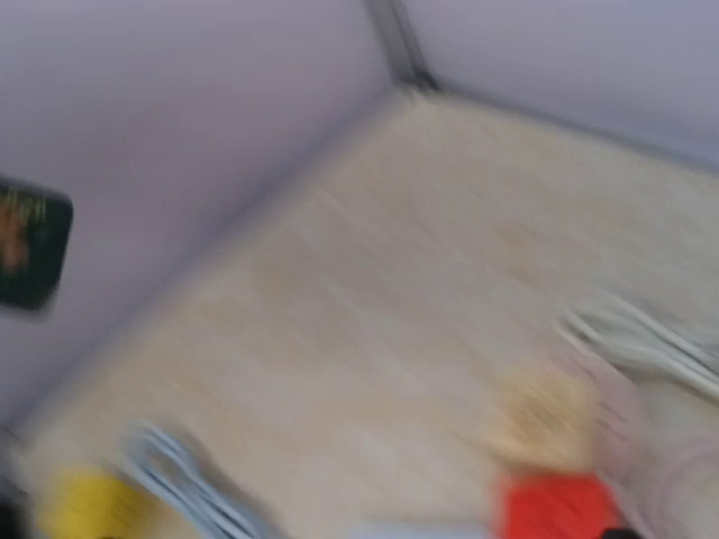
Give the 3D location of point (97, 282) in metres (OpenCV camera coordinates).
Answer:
(-0.306, 0.015, 0.650)

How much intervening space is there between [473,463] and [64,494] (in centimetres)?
35.3

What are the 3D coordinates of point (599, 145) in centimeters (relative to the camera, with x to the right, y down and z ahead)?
(26.7, -13.5, 58.7)

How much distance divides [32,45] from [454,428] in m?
0.54

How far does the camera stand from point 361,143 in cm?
80.6

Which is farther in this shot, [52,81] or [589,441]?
[52,81]

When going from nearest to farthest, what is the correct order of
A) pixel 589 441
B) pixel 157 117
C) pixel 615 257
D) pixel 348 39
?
pixel 589 441, pixel 615 257, pixel 157 117, pixel 348 39

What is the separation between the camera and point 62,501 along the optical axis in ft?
1.48

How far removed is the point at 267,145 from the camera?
28.36 inches

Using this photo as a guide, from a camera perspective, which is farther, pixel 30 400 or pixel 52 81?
pixel 30 400

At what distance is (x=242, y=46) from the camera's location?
0.65 m

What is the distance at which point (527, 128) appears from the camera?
0.65 meters

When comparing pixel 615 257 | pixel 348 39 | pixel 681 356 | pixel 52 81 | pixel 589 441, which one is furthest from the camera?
pixel 348 39

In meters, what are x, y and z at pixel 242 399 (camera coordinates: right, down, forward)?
(-0.108, 0.125, 0.542)

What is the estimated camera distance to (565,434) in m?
0.30

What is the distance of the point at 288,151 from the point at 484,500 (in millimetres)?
510

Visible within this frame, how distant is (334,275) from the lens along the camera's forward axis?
0.61m

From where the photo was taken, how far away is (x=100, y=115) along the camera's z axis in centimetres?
58.3

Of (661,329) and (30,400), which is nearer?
(661,329)

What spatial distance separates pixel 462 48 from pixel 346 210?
0.861 feet

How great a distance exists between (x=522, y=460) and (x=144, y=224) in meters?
0.52

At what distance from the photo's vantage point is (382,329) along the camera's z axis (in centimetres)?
53.3

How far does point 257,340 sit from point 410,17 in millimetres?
477
